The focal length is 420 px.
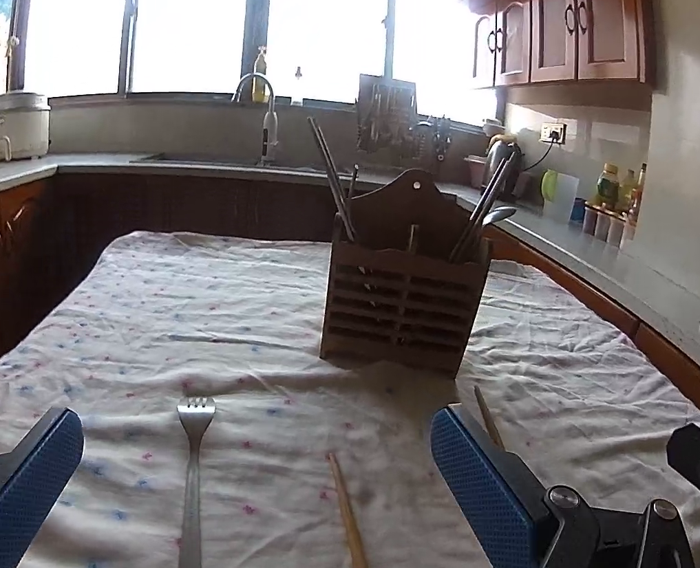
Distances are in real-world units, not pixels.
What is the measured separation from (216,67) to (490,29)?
1.334 m

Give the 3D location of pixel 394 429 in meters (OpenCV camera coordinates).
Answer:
(0.039, 0.114, 0.323)

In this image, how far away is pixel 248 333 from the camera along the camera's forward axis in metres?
0.425

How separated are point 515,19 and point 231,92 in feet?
4.457

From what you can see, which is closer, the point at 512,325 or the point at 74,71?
the point at 512,325

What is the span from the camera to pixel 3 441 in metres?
0.204

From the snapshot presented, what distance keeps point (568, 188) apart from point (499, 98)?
3.259 feet

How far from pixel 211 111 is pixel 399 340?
67.30 inches

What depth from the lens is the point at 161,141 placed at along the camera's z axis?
1751mm

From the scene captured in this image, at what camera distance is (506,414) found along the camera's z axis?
14.21 inches

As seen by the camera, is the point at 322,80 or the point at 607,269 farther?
the point at 322,80

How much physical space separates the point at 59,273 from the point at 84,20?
1.420 meters

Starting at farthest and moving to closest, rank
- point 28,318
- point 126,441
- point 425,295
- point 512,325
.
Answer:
point 28,318
point 512,325
point 425,295
point 126,441

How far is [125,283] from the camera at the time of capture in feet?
1.588

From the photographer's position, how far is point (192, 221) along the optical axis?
1346 millimetres

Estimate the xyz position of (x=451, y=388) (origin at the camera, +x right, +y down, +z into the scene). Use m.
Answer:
(0.100, 0.098, 0.391)

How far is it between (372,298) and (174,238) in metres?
0.404

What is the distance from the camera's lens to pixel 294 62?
6.111 feet

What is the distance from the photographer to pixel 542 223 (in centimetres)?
117.3

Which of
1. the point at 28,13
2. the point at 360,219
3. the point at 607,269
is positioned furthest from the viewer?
the point at 28,13

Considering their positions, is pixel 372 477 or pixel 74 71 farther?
pixel 74 71

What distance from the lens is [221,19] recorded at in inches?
68.87

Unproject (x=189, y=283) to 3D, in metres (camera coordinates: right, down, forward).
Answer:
(-0.205, -0.001, 0.518)
